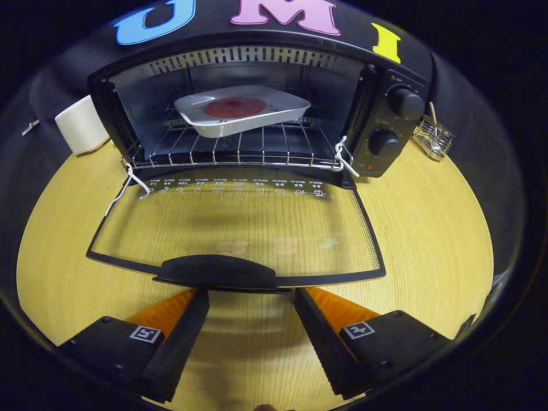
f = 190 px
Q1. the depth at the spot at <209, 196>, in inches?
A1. Somewhere near 8.2 in.

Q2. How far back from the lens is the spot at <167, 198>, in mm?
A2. It's about 199 mm away.

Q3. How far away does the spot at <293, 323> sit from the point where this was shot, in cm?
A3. 12.6 cm, roughly.

